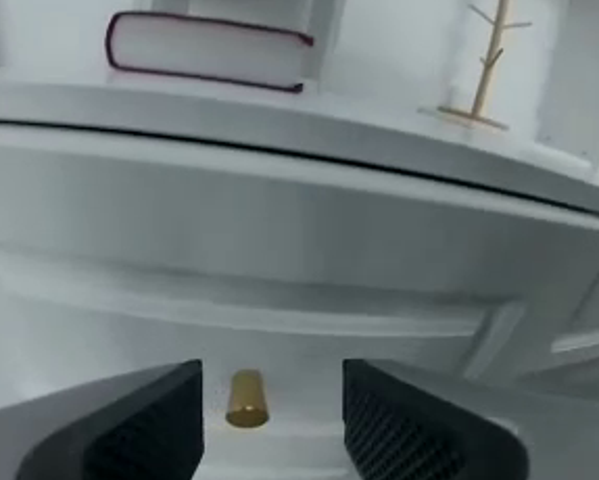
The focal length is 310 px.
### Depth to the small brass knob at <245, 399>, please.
I'd estimate 13.3 centimetres.

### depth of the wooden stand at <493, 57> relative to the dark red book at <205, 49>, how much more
It's 34.8 centimetres farther away.

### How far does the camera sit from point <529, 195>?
That's 13.9 centimetres.

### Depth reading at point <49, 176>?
Point <49, 176> sits about 9.2 centimetres away.

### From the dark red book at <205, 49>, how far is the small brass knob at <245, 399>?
Around 22.8 centimetres.

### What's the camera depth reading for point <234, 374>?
Roughly 14.8 centimetres.

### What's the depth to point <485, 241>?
Looks like 12.8 centimetres.

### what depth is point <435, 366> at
I'd estimate 16.5 centimetres.

